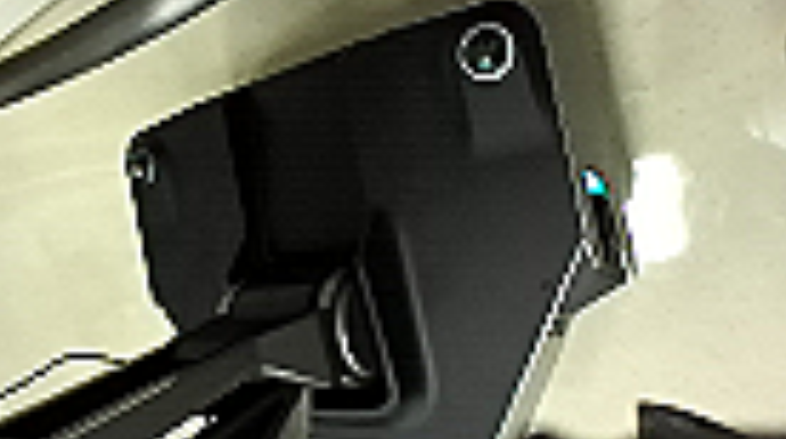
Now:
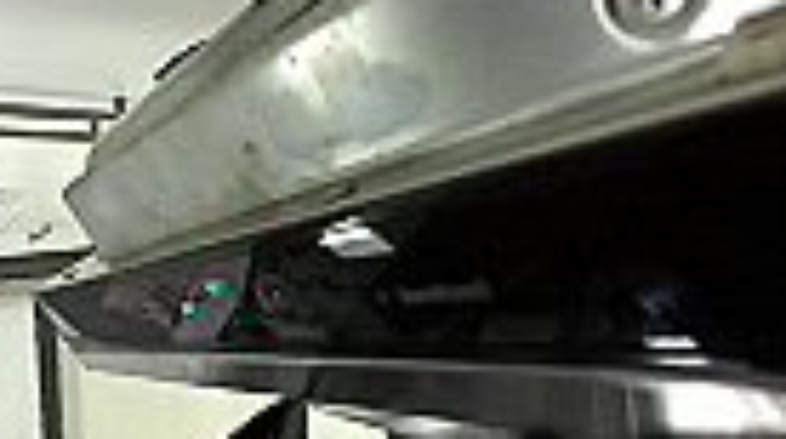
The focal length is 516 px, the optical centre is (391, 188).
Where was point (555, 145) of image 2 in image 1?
out of view
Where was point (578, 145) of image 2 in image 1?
out of view
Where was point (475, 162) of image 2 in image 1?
out of view
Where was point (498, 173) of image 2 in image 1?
out of view
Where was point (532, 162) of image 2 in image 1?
out of view
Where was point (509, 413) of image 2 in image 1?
out of view
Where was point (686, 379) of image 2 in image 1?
out of view
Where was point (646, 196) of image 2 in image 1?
out of view
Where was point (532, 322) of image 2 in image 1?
out of view
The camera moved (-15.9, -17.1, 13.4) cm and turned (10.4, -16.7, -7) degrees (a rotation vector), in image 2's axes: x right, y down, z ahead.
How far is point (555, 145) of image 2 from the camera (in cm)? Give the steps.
Match in image 1: out of view, so can't triangulate
Depth ~ 13.9 cm
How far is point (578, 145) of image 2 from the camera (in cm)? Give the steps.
Match in image 1: out of view, so can't triangulate
Depth ~ 13.4 cm
